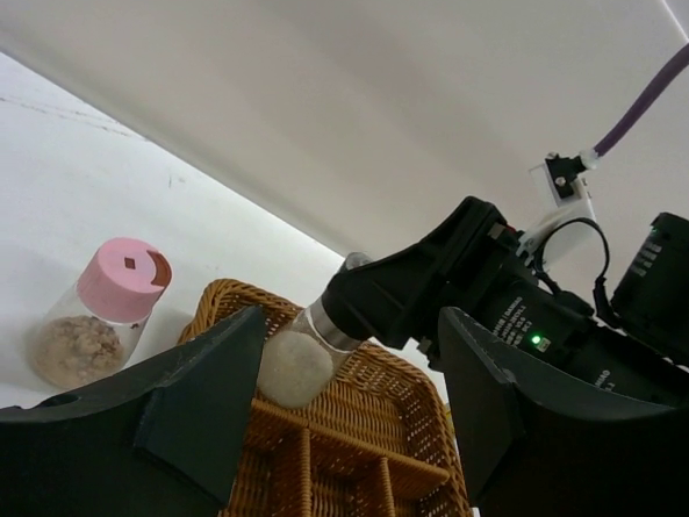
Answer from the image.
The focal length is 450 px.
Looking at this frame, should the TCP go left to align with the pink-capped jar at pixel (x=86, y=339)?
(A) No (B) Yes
(B)
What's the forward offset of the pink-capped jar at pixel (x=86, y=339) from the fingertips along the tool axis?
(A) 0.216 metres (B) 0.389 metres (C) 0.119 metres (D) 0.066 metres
(D)
